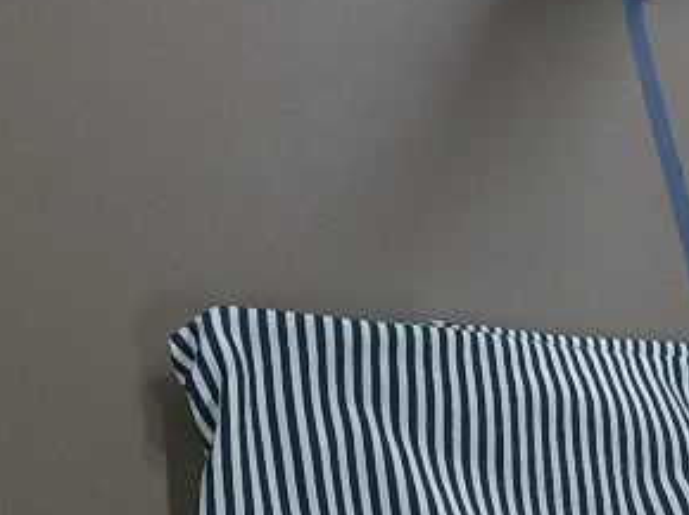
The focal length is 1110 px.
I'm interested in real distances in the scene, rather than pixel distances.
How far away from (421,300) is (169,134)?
0.117 meters

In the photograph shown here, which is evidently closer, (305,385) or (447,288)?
(305,385)

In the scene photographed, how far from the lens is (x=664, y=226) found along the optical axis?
1.604ft

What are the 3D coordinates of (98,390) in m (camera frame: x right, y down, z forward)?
(-0.084, 0.045, 0.370)

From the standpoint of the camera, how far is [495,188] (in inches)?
18.42

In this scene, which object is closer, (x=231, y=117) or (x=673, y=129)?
(x=231, y=117)

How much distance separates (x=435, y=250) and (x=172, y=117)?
0.383ft

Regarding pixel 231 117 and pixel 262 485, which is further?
pixel 231 117

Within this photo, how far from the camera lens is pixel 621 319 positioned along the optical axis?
45.9 centimetres

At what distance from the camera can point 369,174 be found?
450mm

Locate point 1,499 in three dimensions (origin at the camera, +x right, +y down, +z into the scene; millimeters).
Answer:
(-109, 77, 342)

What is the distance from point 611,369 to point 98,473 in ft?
0.657

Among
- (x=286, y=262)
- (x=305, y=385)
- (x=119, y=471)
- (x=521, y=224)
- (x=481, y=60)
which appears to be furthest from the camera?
(x=481, y=60)

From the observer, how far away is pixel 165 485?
36.3 centimetres

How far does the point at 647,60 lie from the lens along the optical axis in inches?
20.98

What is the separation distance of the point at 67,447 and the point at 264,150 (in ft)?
0.478

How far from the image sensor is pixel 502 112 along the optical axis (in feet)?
1.602

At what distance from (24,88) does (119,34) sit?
0.048m

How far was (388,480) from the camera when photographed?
38.2 cm

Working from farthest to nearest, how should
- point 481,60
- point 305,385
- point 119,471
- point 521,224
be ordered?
point 481,60, point 521,224, point 305,385, point 119,471

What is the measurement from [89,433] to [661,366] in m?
0.226

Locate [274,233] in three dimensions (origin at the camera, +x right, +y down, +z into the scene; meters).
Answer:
(-0.027, -0.009, 0.422)

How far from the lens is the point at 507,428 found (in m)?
0.406
